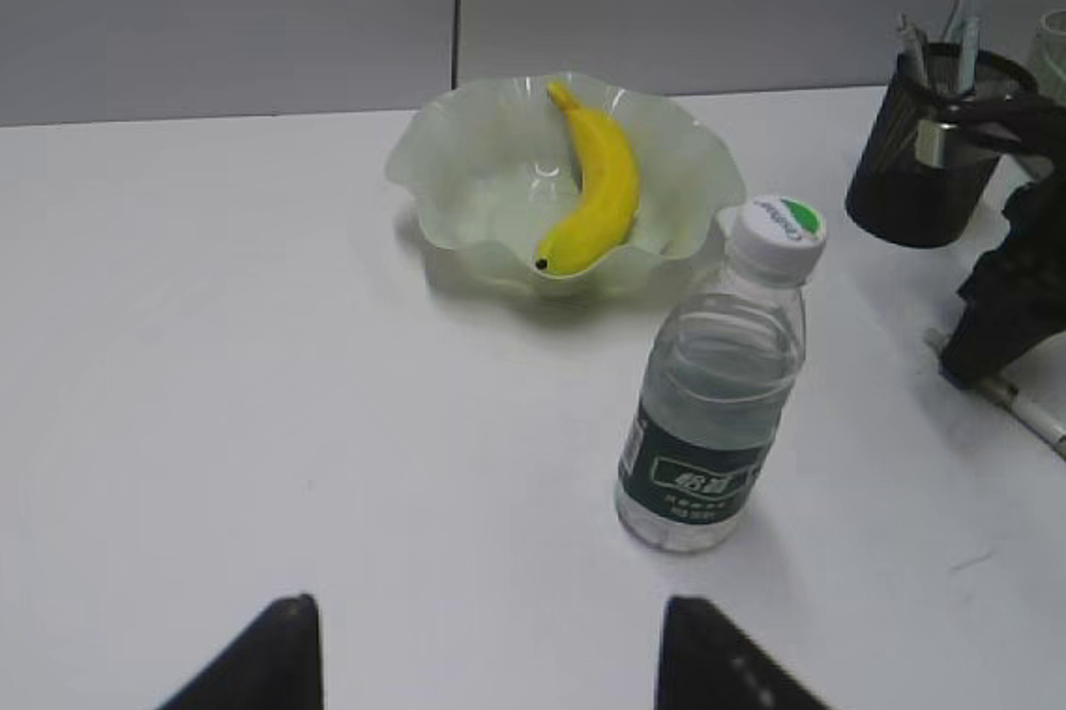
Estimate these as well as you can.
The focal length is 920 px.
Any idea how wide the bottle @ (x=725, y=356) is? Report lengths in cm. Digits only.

5.3

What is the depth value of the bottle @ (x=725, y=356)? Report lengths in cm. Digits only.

34.5

